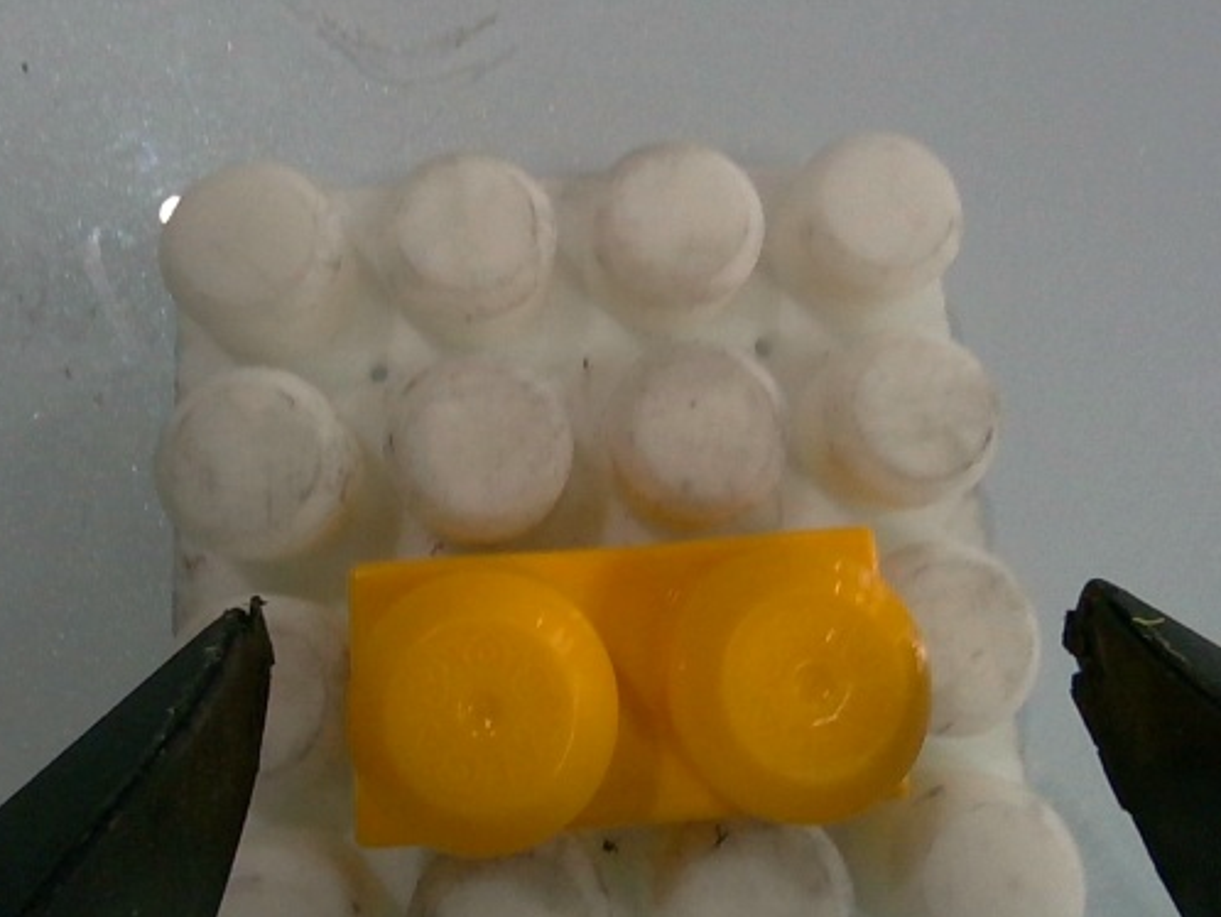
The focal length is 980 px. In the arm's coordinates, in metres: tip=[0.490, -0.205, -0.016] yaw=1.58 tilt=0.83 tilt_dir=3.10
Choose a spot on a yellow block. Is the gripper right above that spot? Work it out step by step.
Yellow block: pixel (633, 685)
Where the gripper would land: (636, 594)
Offset right in the picture ≈ 0.000 m
Offset up in the picture ≈ -0.009 m
Picture right, in the arm's axes = (cos(yaw), sin(yaw)) = (cos(1.58), sin(1.58)) = (-0.009, 1.000)
Picture up, in the arm's axes = (-sin(yaw), cos(yaw)) = (-1.000, -0.009)
Move = offset right * picture right + offset up * picture up = 0.000 * (-0.009, 1.000) + (-0.009) * (-1.000, -0.009) = (0.009, 0.000) m
New position = tip + move = (0.490, -0.205) + (0.009, 0.000) = (0.499, -0.205) m
Distance to move = sqrt(0.009^2 + 0.000^2) = 0.009 m
Lined up (within 0.02 m)? 0.009 < 0.02, so yes
